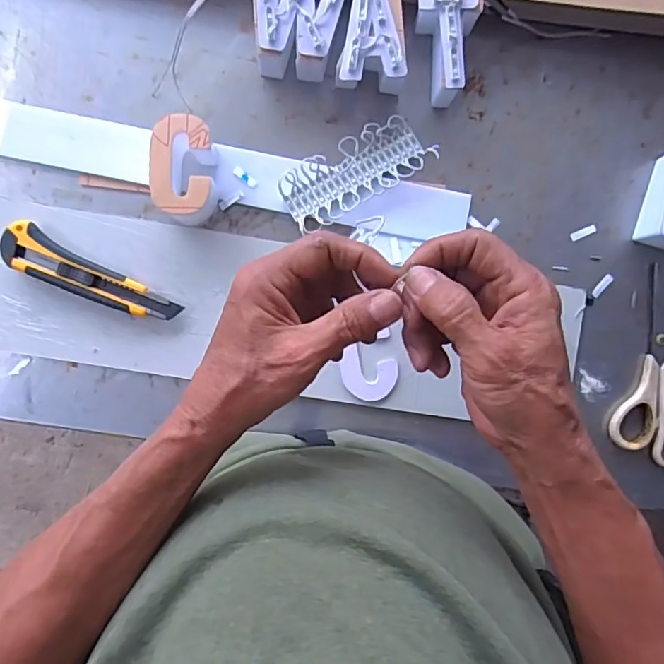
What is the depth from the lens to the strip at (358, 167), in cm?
49.4
